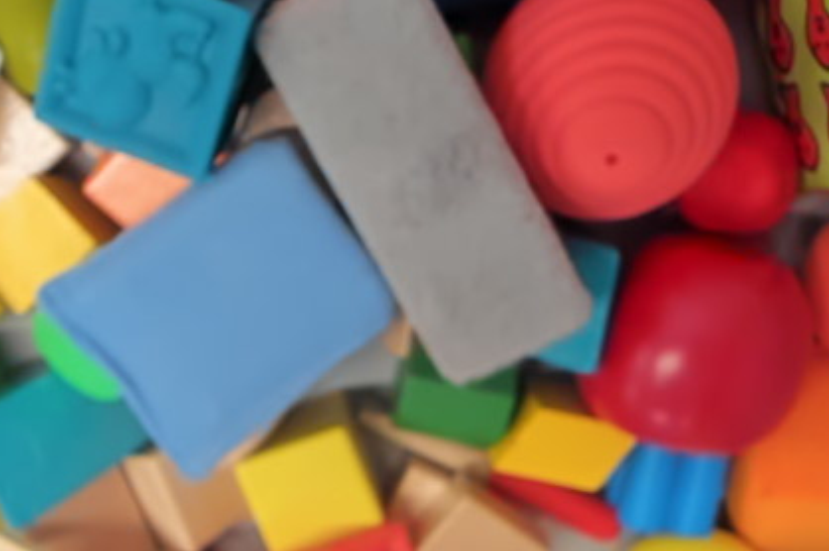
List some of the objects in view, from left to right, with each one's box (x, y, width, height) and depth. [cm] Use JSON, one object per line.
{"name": "red wooden block", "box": [488, 474, 133, 67], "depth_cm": 41.2}
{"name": "yellow wooden block", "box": [490, 381, 147, 111], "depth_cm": 37.8}
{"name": "red apple", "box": [581, 236, 232, 218], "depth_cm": 33.5}

